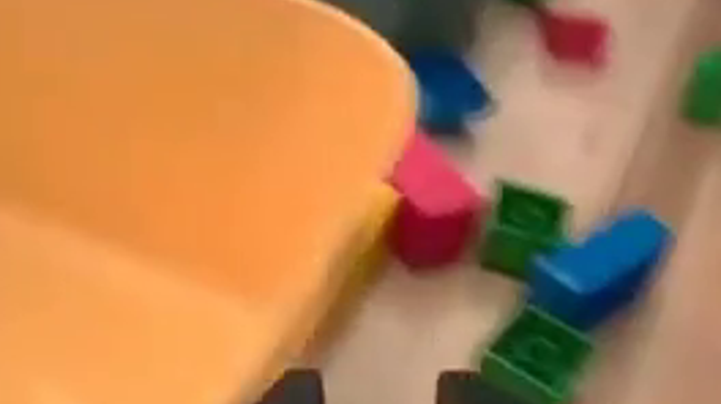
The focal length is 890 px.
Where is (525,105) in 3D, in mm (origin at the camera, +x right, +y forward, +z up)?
(85, 478, 50)

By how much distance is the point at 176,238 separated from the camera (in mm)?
319

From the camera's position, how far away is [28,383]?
28.2 cm

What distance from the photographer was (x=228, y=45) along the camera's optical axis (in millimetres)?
277

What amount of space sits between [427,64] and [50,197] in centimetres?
20.5

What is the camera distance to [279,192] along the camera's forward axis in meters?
0.290

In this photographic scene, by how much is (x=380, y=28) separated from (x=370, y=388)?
21.5 cm

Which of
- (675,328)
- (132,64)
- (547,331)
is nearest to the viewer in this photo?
(132,64)

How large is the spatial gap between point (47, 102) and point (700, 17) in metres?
0.443

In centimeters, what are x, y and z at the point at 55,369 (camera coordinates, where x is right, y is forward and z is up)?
(-10.3, 28.9, -5.7)

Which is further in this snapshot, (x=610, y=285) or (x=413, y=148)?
(x=413, y=148)

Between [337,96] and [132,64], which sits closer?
[337,96]

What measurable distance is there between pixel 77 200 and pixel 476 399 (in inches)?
10.16

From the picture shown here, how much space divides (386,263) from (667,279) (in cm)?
12.2

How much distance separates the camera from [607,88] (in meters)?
0.506

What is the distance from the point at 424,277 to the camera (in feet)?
1.185

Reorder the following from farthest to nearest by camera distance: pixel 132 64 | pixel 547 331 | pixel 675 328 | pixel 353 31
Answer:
pixel 675 328
pixel 547 331
pixel 132 64
pixel 353 31

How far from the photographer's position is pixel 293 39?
268 mm

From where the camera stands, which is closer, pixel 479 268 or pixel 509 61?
pixel 479 268

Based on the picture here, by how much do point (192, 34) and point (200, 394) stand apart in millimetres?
118

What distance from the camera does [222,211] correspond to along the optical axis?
1.004 feet

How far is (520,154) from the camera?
17.42 inches

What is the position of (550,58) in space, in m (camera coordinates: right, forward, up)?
(0.107, 0.522, 0.081)
